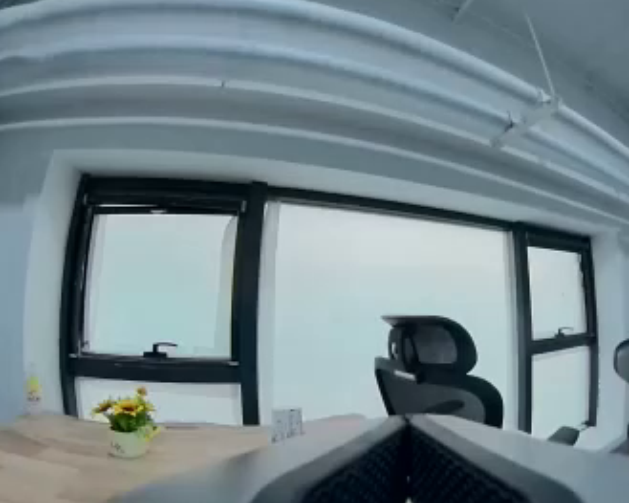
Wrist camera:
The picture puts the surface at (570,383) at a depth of 1.49 m.
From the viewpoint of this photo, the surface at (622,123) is 1.58 m away.
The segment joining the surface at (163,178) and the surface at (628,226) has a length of 3.29 m.
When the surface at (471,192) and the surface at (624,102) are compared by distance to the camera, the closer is the surface at (471,192).
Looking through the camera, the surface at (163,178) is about 1.43 m away.
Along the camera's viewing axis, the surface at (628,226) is 1.49 m out.
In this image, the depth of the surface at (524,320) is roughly 1.47 m.
